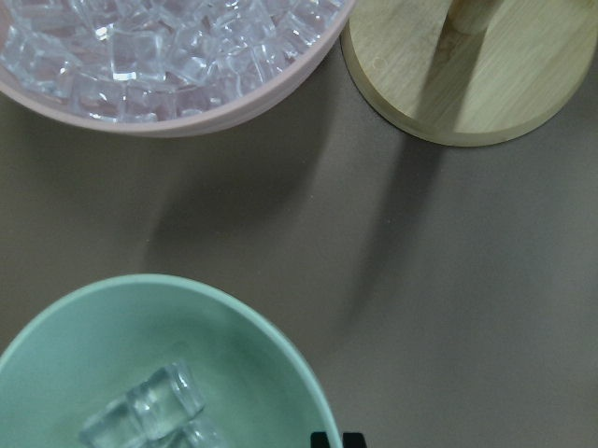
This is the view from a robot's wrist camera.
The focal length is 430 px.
- Find the depth of the mint-green bowl at 225,336. Report lengths in cm. Roughly is fine. Tell me briefly.
- The camera is 19 centimetres from the mint-green bowl at 225,336.
- Is pixel 151,328 more remote from the camera than pixel 558,332? Write 1 for yes and 0 for no.
- 0
- Which lies at the greater depth: pixel 264,248 or pixel 220,308? Tell me briefly.
- pixel 264,248
- Estimate the distance from the camera to pixel 198,175. Report lengths in cm. Roughly is fine. Tell me briefly.
- It's 27 centimetres away.
